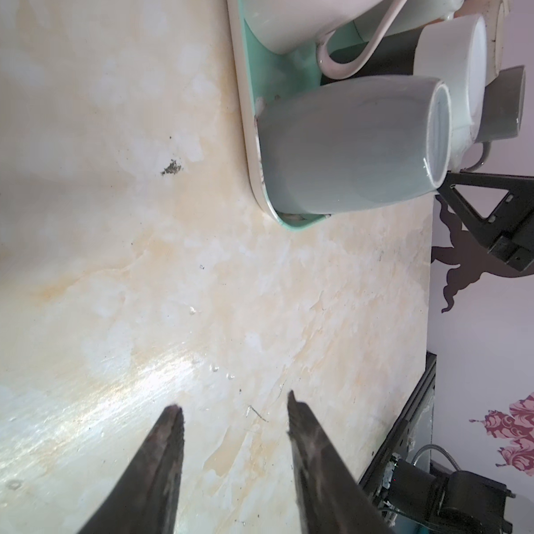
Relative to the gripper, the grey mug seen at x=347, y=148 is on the right.
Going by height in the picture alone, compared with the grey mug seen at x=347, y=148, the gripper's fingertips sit lower.
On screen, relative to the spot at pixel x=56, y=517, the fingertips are higher.
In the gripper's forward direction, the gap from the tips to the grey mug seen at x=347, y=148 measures 0.108 m.
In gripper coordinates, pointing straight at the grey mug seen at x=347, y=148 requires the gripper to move up.
